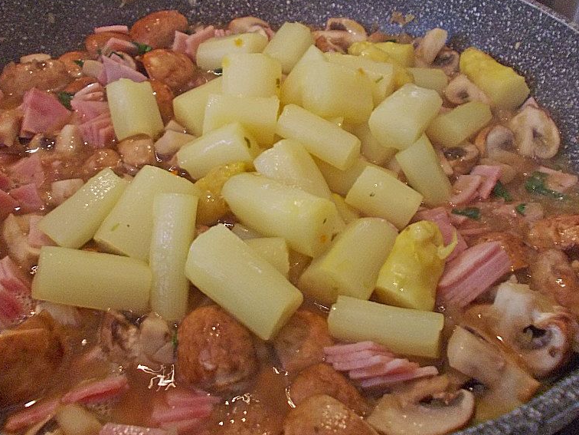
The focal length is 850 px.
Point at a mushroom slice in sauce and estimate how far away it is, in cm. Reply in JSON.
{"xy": [535, 133], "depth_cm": 39.2}
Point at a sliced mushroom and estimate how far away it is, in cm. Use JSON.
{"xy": [490, 373], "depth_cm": 29.1}
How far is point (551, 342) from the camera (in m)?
0.298
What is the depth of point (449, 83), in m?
0.418
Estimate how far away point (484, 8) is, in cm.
42.4
